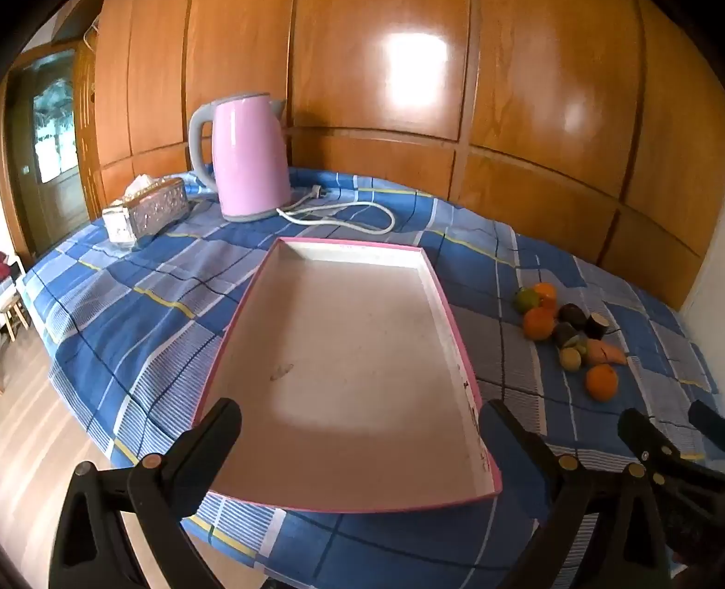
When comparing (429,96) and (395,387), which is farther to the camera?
(429,96)

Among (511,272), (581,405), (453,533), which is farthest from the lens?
(511,272)

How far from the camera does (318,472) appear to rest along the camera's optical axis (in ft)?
0.493

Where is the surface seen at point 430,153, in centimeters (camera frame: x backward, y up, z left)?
(-51.7, 28.7, -13.7)

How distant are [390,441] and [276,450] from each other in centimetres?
7.6

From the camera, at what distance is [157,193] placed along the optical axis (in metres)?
0.423

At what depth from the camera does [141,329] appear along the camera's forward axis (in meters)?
0.237

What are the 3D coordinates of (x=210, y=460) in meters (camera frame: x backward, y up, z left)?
(-0.069, -0.052, 0.048)

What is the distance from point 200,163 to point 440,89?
484mm

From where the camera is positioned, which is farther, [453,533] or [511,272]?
[511,272]

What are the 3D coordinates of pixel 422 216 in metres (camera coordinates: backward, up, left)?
(-0.528, 0.151, -0.116)

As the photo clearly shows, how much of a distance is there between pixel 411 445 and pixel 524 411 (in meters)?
0.107

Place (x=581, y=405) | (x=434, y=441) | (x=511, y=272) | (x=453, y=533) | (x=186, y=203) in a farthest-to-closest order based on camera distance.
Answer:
(x=186, y=203)
(x=511, y=272)
(x=581, y=405)
(x=434, y=441)
(x=453, y=533)

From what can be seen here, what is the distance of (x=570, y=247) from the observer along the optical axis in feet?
1.644

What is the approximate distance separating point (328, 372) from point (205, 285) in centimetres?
19.8

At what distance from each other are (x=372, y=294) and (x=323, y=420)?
157mm

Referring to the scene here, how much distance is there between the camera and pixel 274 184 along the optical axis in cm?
47.3

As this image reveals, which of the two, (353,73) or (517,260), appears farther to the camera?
(353,73)

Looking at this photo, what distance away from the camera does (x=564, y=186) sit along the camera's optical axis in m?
0.446

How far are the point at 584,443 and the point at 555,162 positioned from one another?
1.679 feet

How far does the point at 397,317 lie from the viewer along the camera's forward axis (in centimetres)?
28.1

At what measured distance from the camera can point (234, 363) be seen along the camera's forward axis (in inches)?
8.34

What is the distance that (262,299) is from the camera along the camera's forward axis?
27.4cm
